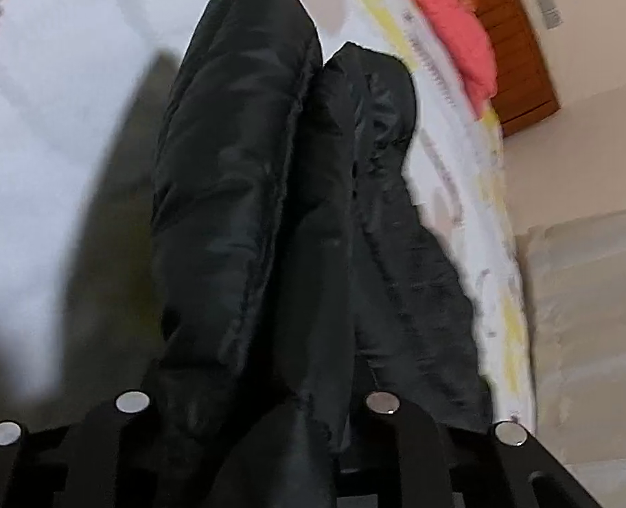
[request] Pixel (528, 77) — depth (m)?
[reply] 1.625
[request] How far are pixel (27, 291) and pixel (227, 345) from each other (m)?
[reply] 0.074
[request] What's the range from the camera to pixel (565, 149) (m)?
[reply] 1.476
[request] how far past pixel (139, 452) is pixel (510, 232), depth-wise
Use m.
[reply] 1.242
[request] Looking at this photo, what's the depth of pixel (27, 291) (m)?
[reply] 0.109
